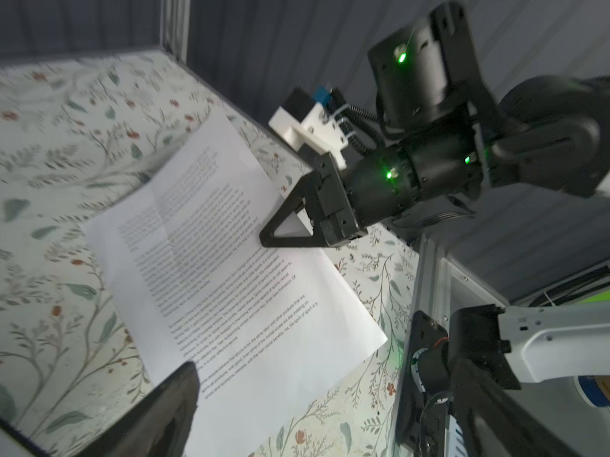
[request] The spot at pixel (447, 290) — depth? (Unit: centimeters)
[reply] 52.1 centimeters.
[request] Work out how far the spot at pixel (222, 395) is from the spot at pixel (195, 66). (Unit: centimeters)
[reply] 68.2 centimeters.
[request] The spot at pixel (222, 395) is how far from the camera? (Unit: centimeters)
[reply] 25.5 centimeters.
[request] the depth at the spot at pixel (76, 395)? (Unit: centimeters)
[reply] 24.0 centimeters.
